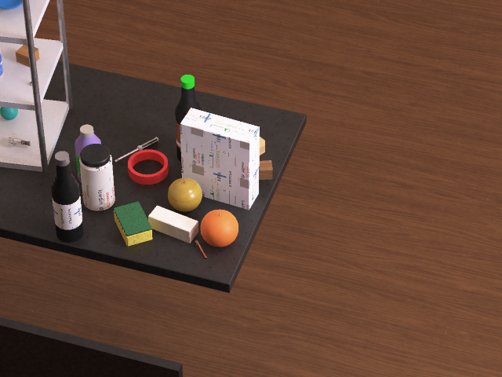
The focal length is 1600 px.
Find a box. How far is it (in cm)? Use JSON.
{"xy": [221, 157], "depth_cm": 351.3}
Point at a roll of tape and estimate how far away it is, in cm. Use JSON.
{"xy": [147, 177], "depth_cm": 363.4}
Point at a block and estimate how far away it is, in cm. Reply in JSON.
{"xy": [173, 224], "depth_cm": 350.5}
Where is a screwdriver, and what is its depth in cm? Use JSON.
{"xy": [140, 147], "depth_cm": 372.1}
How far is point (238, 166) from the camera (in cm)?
351.2
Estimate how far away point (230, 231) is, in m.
3.464
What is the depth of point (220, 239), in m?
3.461
